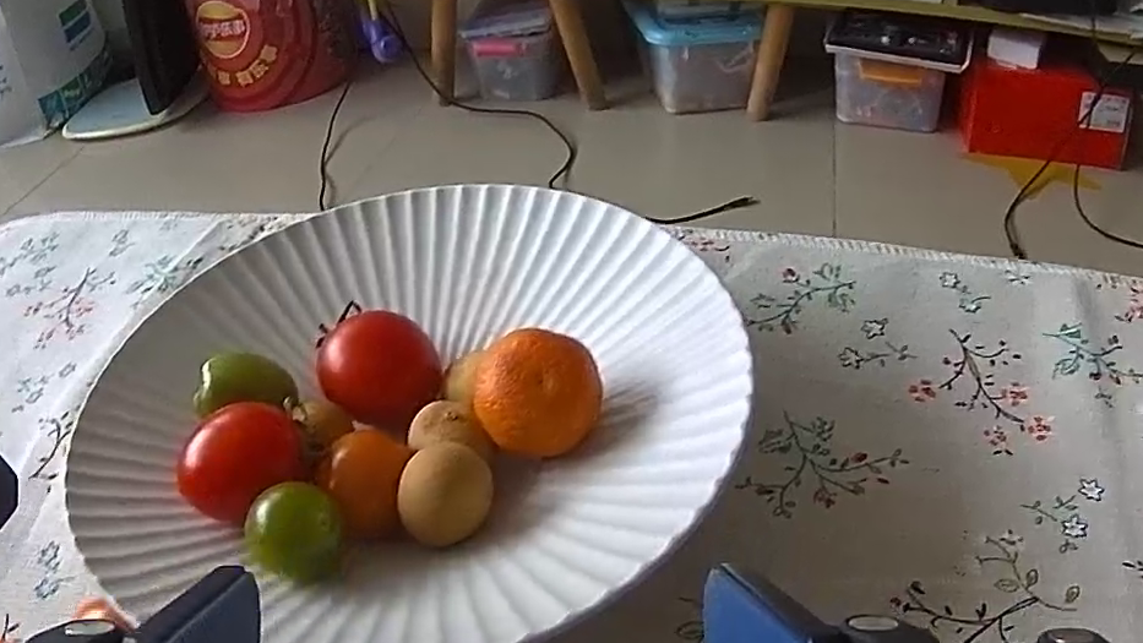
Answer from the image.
Question: Tell me how wide the orange mandarin seen at 535,391 is. (in centimetres)
Answer: Around 3.7cm, I'd say.

Question: depth from camera for the floral cloth seen at 1103,419
(in centimetres)
Answer: Estimated at 26.8cm.

